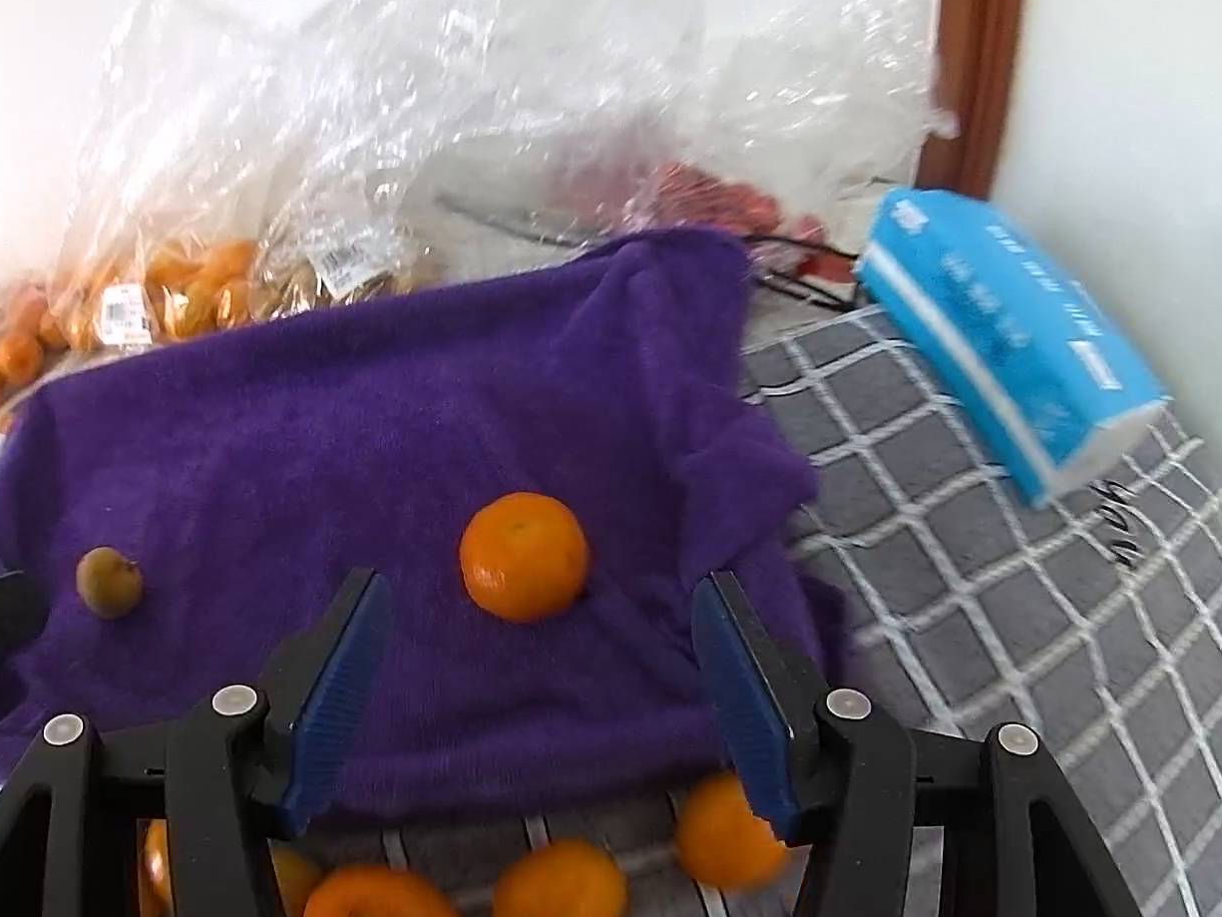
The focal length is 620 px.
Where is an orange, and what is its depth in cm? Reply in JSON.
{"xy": [521, 554], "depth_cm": 17.9}
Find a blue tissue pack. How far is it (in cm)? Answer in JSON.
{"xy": [1047, 378], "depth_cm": 17.4}
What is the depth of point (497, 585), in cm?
17.9
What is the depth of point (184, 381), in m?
0.266
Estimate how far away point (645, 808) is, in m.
0.148
